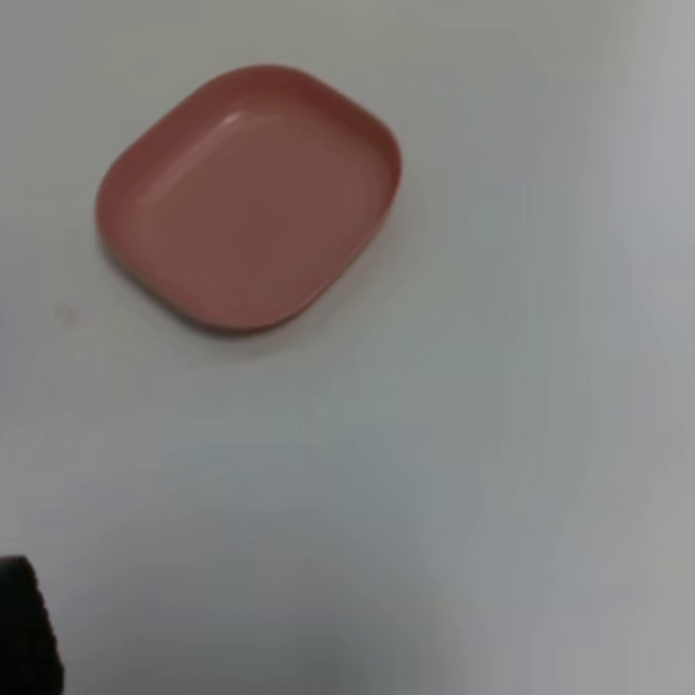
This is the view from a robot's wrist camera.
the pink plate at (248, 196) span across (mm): 147
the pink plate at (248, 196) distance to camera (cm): 45
